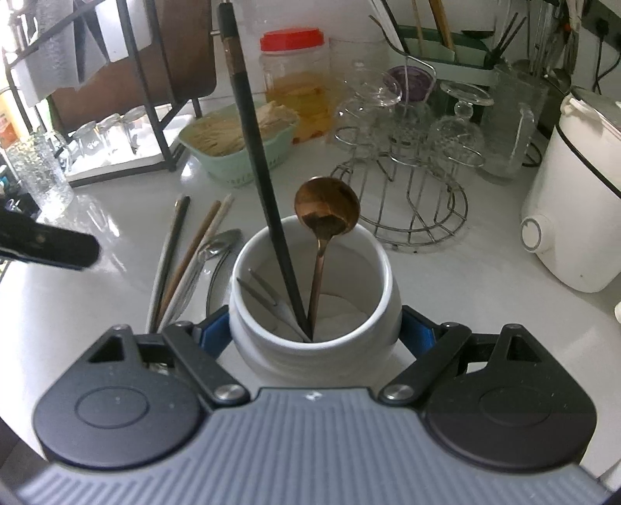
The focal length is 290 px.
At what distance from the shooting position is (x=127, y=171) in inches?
15.44

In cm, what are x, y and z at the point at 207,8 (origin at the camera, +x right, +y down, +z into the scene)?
(-16.1, -34.6, 30.4)

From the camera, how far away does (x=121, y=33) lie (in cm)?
23.0

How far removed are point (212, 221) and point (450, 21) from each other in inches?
18.86

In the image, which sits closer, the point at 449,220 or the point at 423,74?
the point at 423,74

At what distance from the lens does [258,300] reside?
124 mm

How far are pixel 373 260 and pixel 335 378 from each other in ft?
0.17

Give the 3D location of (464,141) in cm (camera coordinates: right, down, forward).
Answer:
(16.6, -10.8, 27.4)

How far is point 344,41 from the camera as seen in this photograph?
32.9 centimetres

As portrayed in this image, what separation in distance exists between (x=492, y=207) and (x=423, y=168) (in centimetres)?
10.7

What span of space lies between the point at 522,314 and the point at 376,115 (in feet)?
0.82

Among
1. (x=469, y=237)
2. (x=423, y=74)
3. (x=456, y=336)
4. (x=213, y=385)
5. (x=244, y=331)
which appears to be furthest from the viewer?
(x=469, y=237)

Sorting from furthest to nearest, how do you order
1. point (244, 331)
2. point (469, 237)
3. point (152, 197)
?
point (152, 197) → point (469, 237) → point (244, 331)

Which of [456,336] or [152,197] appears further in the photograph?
[152,197]

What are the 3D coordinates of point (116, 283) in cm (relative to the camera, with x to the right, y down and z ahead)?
(-22.4, 5.0, 26.5)

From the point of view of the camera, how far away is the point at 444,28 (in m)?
0.28

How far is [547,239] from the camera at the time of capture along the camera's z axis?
0.23 meters

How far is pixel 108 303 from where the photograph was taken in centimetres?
24.8

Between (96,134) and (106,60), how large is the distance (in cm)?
18.6

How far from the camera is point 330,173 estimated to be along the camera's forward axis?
0.37 metres

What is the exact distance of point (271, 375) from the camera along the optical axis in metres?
0.10

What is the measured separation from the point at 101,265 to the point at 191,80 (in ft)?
0.99

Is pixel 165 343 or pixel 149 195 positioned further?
pixel 149 195
